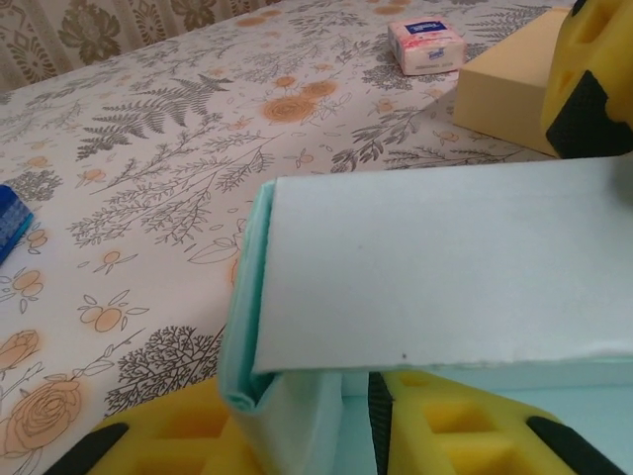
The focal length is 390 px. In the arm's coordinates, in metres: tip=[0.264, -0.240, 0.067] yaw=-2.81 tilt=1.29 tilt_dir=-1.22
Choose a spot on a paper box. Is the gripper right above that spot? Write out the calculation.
Paper box: at (485, 276)
Going straight down, the gripper lands at: (327, 379)
Gap right in the image ~ 0.026 m
Gap up in the image ~ -0.010 m (measured in the arm's xy plane; from this camera angle, the point appears above the landing spot)
Image right, in the arm's axes = (cos(yaw), sin(yaw)) = (cos(-2.81), sin(-2.81)) = (-0.946, -0.326)
Image up, in the arm's axes = (-sin(yaw), cos(yaw)) = (0.326, -0.946)
Move = gap right * image right + gap up * image up = 0.026 * (-0.946, -0.326) + (-0.010) * (0.326, -0.946) = (-0.028, 0.001) m
New position = tip + move = (0.264, -0.240) + (-0.028, 0.001) = (0.236, -0.239) m
Length of the move = sqrt((-0.028)**2 + 0.001**2) = 0.028 m
Lined up (within 0.02 m)? 0.028 >= 0.02, so no
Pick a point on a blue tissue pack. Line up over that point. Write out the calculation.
Blue tissue pack: at (16, 218)
Going straight down, the gripper lands at: (327, 379)
Gap right in the image ~ -0.177 m
Gap up in the image ~ 0.122 m
Image right, in the arm's axes = (cos(yaw), sin(yaw)) = (cos(-2.81), sin(-2.81)) = (-0.946, -0.326)
Image up, in the arm's axes = (-sin(yaw), cos(yaw)) = (0.326, -0.946)
Move = gap right * image right + gap up * image up = -0.177 * (-0.946, -0.326) + 0.122 * (0.326, -0.946) = (0.207, -0.058) m
New position = tip + move = (0.264, -0.240) + (0.207, -0.058) = (0.471, -0.298) m
Length of the move = sqrt(0.207**2 + (-0.058)**2) = 0.215 m
Lined up before moving (within 0.02 m)? 0.215 >= 0.02, so no
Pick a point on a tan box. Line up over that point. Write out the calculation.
Tan box: at (501, 84)
Going straight down, the gripper lands at: (327, 379)
Gap right in the image ~ 0.112 m
Gap up in the image ~ 0.193 m
Image right, in the arm's axes = (cos(yaw), sin(yaw)) = (cos(-2.81), sin(-2.81)) = (-0.946, -0.326)
Image up, in the arm's axes = (-sin(yaw), cos(yaw)) = (0.326, -0.946)
Move = gap right * image right + gap up * image up = 0.112 * (-0.946, -0.326) + 0.193 * (0.326, -0.946) = (-0.043, -0.219) m
New position = tip + move = (0.264, -0.240) + (-0.043, -0.219) = (0.221, -0.459) m
Length of the move = sqrt((-0.043)**2 + (-0.219)**2) = 0.223 m
Lined up before moving (within 0.02 m)? 0.223 >= 0.02, so no
